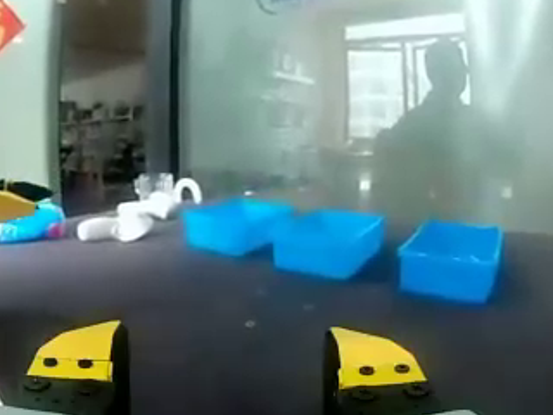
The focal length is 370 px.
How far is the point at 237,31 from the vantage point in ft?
2.825

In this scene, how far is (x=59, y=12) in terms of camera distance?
55.30 inches

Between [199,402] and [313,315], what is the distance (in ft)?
0.538

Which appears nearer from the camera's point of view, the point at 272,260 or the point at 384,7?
the point at 272,260

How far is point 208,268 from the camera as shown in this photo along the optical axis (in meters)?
0.483

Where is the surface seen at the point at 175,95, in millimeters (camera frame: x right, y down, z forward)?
(-288, -318, 988)

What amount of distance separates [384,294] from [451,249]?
0.544 feet

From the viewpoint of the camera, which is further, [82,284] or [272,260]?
[272,260]

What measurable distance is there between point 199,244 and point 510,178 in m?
0.577

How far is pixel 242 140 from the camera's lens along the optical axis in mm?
916

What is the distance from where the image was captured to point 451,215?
673mm

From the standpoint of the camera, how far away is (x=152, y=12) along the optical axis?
95.2 centimetres

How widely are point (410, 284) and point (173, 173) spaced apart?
791 millimetres

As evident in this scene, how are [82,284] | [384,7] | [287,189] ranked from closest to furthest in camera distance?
[82,284], [384,7], [287,189]

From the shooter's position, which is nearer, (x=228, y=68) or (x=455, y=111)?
(x=455, y=111)

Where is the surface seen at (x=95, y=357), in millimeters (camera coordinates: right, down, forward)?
(-44, 40, 80)

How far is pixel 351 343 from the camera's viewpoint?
100 mm

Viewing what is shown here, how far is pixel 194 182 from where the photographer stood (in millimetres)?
977

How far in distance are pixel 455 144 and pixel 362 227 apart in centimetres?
26.6

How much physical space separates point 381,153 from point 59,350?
2.364ft

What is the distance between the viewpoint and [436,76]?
2.083 ft

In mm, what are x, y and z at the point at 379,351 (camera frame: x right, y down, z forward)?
(29, 41, 94)

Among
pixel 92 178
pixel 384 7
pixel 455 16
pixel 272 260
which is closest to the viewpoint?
pixel 272 260
